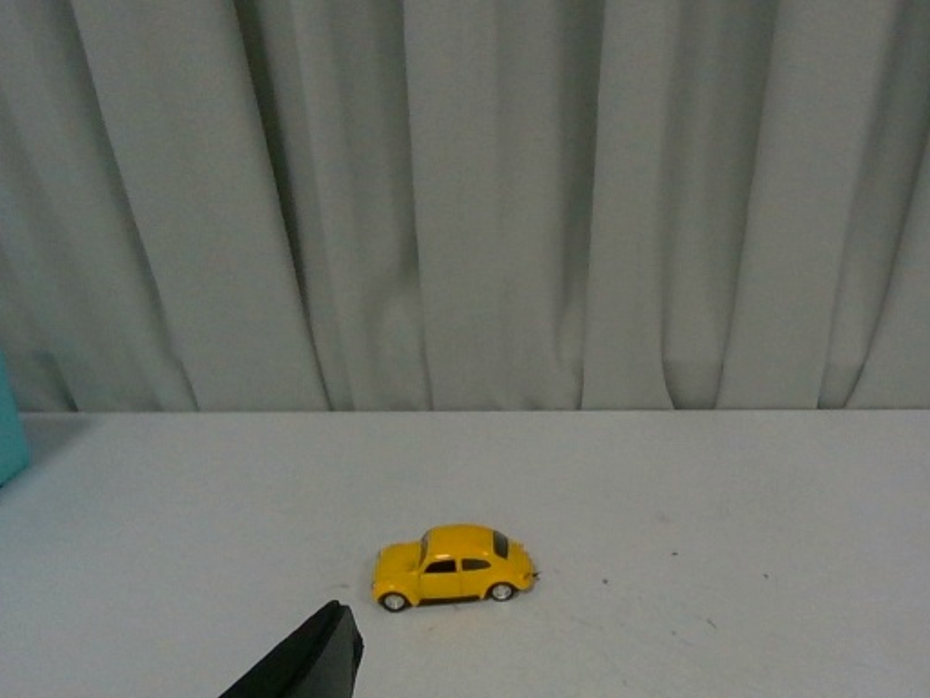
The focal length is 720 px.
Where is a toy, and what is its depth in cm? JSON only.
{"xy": [461, 562], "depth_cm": 44.3}
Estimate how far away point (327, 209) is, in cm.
55.3
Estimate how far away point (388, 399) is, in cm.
66.2
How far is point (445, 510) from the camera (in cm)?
56.4
